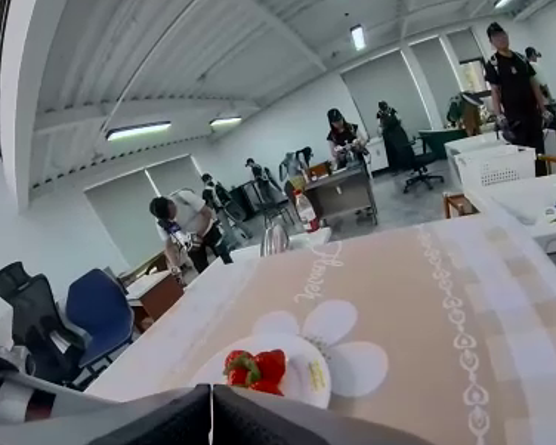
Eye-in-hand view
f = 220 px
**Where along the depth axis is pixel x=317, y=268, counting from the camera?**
Around 366 millimeters.

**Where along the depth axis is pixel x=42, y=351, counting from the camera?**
Around 689 millimeters.

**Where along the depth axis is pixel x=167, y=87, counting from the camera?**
Around 2887 millimeters.

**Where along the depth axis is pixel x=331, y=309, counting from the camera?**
Around 258 millimeters.

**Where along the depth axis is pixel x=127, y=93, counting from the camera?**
Around 2384 millimeters.

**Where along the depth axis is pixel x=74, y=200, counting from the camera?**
Around 2942 millimeters.

